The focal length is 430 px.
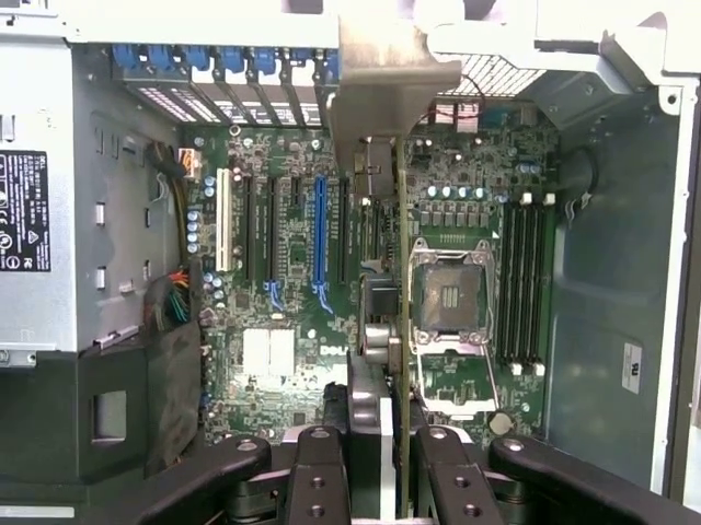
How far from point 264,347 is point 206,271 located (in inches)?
3.25

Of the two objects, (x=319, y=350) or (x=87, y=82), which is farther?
(x=319, y=350)

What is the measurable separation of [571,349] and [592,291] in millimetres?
57

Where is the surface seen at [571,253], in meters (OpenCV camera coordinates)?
(0.184, -0.012, 0.357)

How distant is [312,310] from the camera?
37.8 centimetres

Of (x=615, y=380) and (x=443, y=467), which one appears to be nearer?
(x=443, y=467)

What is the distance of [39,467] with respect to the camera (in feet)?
0.772

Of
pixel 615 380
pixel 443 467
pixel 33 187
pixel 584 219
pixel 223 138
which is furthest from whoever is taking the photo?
pixel 223 138

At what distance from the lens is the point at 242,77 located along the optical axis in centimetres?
26.2

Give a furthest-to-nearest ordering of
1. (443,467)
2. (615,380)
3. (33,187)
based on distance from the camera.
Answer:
(615,380)
(33,187)
(443,467)

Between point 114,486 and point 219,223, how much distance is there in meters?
0.201

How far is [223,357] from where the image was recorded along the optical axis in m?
0.381

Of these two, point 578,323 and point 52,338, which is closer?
point 52,338

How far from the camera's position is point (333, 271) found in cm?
37.6

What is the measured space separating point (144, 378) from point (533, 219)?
326 millimetres

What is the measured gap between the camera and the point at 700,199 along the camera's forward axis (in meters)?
0.229

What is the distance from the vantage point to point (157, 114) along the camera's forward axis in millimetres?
324

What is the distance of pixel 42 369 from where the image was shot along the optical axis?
231 millimetres

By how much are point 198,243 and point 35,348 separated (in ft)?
0.525

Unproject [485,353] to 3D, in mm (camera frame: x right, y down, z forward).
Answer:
(116, 74, 367)

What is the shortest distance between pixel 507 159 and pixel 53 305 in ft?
1.147

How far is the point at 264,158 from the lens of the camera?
37.1 cm

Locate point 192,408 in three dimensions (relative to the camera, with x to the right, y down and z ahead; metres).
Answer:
(-0.127, 0.114, 0.345)
